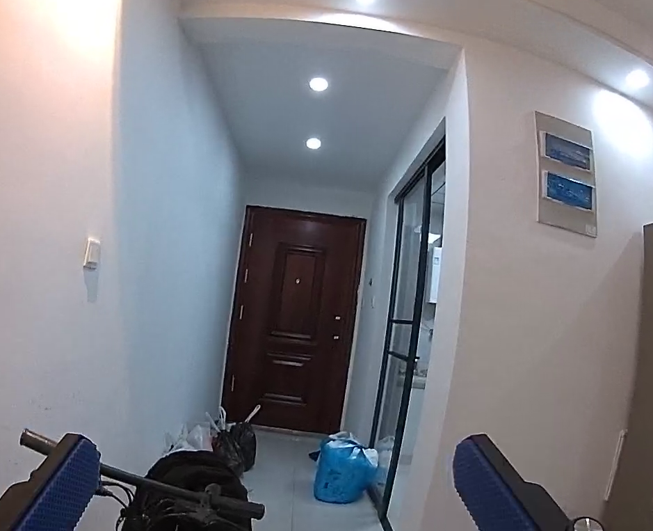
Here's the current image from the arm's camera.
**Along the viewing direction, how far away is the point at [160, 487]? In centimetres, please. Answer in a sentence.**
In this image, the depth of the point at [160, 487] is roughly 64.9 cm.

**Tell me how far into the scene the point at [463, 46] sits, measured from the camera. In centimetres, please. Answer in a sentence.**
From the lens, the point at [463, 46] is about 161.5 cm away.

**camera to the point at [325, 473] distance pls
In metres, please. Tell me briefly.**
The depth of the point at [325, 473] is 2.470 m.

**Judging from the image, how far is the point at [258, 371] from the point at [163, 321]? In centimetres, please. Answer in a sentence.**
In the real scene, the point at [258, 371] and the point at [163, 321] are separated by 209.9 cm, point to point.

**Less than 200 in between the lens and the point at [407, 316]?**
Yes

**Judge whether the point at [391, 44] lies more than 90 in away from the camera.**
No

